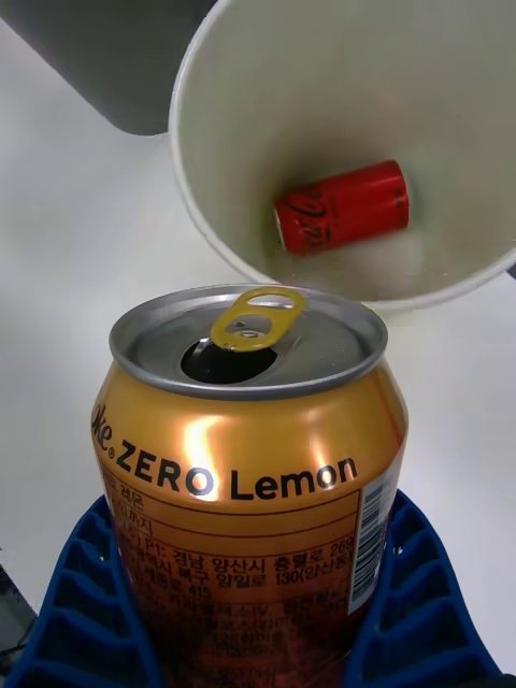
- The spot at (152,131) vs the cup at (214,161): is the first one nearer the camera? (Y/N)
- N
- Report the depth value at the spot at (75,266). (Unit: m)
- 0.497 meters
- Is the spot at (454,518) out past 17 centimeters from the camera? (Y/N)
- Y
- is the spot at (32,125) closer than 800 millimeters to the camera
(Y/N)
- Y
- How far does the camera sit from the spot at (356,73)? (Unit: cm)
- 29.7 centimeters
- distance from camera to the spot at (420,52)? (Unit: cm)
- 26.6 centimeters
